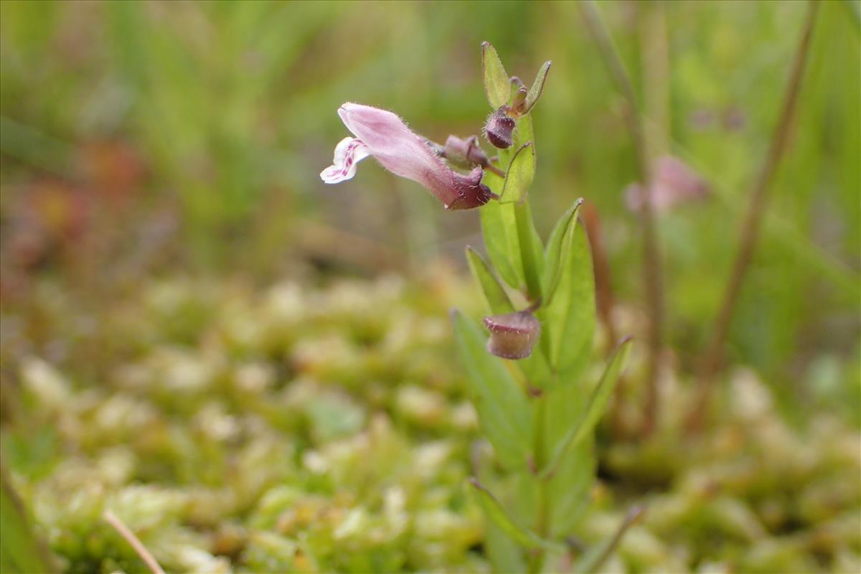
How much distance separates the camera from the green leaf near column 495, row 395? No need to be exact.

12 cm

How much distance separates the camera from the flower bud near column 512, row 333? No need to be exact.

10 cm

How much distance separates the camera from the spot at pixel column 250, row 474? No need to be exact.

15 cm

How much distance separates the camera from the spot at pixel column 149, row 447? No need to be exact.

15 cm

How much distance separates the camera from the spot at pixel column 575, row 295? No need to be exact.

11 cm

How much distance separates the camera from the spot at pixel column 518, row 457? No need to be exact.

12 cm

